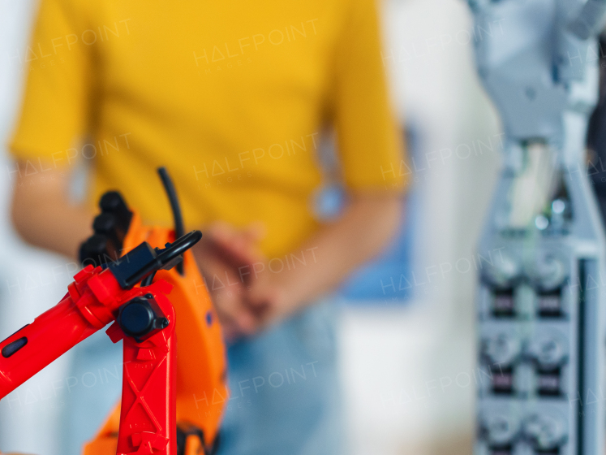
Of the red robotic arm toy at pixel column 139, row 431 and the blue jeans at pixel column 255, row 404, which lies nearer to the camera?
The red robotic arm toy.

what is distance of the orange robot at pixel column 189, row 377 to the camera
71.6 cm.

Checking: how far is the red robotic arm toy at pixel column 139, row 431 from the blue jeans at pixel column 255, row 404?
57.0 cm.

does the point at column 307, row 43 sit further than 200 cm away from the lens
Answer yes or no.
No.

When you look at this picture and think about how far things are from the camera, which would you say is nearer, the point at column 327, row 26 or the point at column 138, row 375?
The point at column 138, row 375.

